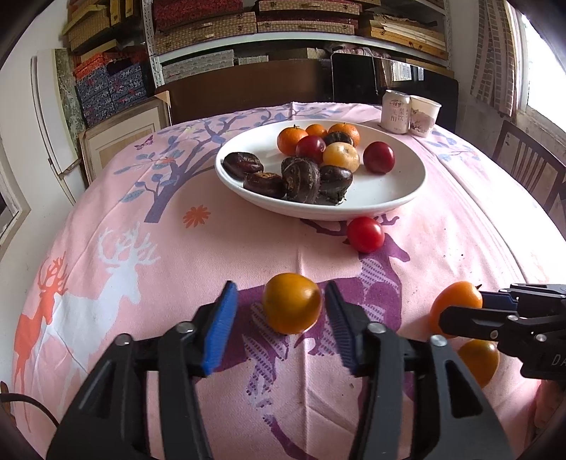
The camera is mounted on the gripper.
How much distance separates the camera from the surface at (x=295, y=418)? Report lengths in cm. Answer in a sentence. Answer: From the viewpoint of this photo, the surface at (x=295, y=418) is 9.1 centimeters away.
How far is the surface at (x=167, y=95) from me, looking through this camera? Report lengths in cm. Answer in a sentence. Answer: The distance from the camera to the surface at (x=167, y=95) is 84.9 centimeters.
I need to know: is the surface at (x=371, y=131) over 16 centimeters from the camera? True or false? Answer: True.
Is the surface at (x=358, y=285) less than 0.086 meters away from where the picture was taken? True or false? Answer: False.
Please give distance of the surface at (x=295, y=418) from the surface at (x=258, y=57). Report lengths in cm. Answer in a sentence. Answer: Taking depth into account, the surface at (x=295, y=418) and the surface at (x=258, y=57) are 131.6 centimeters apart.
